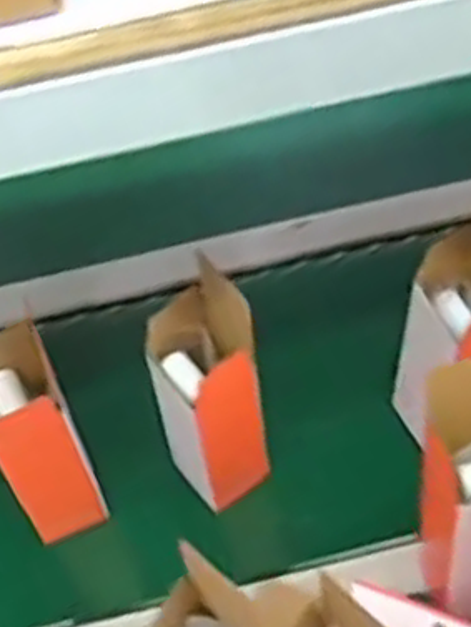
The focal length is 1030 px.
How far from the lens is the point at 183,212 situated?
1408mm

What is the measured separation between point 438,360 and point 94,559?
0.408 m

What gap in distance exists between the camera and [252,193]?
1373 millimetres

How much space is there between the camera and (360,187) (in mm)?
1342

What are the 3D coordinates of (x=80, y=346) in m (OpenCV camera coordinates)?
(-0.148, 0.032, 0.981)

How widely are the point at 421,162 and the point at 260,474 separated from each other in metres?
0.631

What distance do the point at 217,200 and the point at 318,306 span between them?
0.424m

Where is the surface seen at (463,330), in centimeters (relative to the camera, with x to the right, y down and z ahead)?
(16.0, 1.2, 72.4)

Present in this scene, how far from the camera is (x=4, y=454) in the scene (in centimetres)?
70.4

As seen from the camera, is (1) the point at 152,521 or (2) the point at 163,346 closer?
(2) the point at 163,346

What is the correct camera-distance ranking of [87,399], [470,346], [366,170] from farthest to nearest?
1. [366,170]
2. [87,399]
3. [470,346]

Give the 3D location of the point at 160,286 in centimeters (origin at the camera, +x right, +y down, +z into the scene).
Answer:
(-7.1, -2.5, 97.2)

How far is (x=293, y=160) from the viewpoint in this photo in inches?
52.69

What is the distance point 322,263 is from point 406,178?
1.201 feet

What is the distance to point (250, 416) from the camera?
2.447 feet

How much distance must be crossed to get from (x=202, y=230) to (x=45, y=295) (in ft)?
1.543

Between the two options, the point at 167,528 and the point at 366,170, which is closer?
the point at 167,528

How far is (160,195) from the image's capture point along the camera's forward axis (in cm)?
140.6

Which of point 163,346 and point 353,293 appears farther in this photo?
point 353,293

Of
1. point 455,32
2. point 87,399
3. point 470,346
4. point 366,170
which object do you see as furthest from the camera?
point 366,170

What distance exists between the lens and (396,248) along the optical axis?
1.011 metres

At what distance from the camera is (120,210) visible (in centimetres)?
142.4
